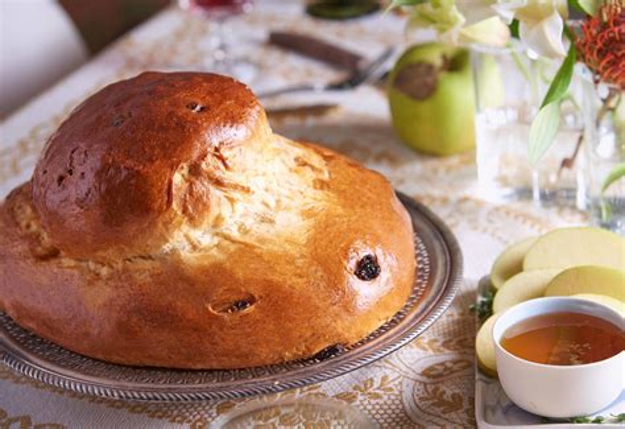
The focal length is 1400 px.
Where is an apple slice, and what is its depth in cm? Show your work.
Location: (524, 288)
Endpoints: (493, 304), (561, 269)
Size in the image = √((561 − 493)² + (304 − 269)²) = 76 px
Real size ≈ 4.3 cm
Depth = focal length × real size ÷ size in the image = 1400 × 4.3 ÷ 76 = 79.2 cm
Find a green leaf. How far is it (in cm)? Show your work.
Location: (561, 79)
Endpoints: (542, 107), (574, 44)
Size in the image = √((574 − 542)² + (107 − 44)²) = 71 px
Real size ≈ 4.1 cm
Depth = focal length × real size ÷ size in the image = 1400 × 4.1 ÷ 71 = 80.8 cm
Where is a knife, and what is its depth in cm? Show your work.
Location: (318, 49)
Endpoints: (269, 34), (361, 64)
Size in the image = √((361 − 269)² + (64 − 34)²) = 97 px
Real size ≈ 8.7 cm
Depth = focal length × real size ÷ size in the image = 1400 × 8.7 ÷ 97 = 125.6 cm
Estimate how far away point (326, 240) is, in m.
0.759
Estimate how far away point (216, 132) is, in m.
0.755
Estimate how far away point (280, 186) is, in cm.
78.0
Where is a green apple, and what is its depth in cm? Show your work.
Location: (434, 99)
Endpoints: (426, 44), (442, 155)
Size in the image = √((442 − 426)² + (155 − 44)²) = 112 px
Real size ≈ 8.1 cm
Depth = focal length × real size ÷ size in the image = 1400 × 8.1 ÷ 112 = 101.2 cm
